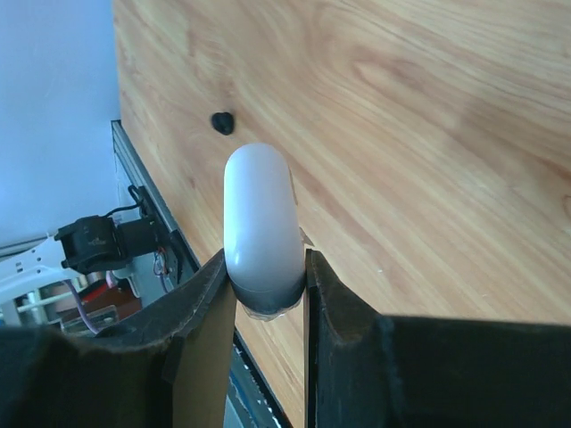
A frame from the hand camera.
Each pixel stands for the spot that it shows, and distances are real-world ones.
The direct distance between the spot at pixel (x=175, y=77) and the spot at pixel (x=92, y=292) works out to 79.8 centimetres.
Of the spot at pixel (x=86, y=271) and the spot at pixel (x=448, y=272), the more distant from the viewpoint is the spot at pixel (x=86, y=271).
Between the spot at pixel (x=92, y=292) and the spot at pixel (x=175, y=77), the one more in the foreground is the spot at pixel (x=175, y=77).
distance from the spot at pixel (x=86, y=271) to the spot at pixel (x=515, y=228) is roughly 59.9 centimetres
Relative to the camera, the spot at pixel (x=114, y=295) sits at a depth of 104.6 centimetres.
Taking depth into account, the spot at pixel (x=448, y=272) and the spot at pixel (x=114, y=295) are 103.2 centimetres apart.
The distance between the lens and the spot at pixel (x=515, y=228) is 16.4 centimetres.
